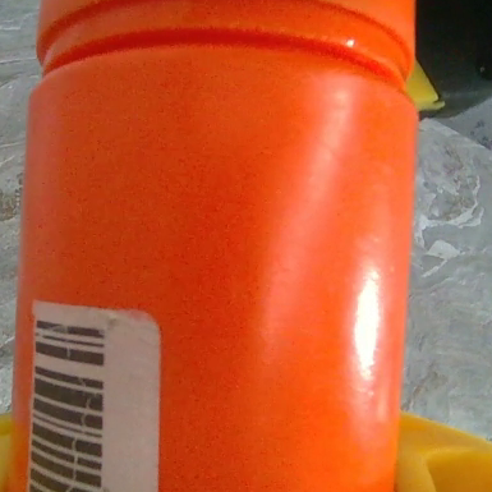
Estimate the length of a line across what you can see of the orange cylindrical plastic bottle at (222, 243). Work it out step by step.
True size: about 4.9 cm
Edges: (22, 234), (408, 253)
Apparent size = sqrt((408 - 22)^2 + (253 - 234)^2) = 386 px
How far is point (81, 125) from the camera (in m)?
0.057
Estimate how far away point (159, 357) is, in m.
0.053
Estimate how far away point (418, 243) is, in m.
0.421
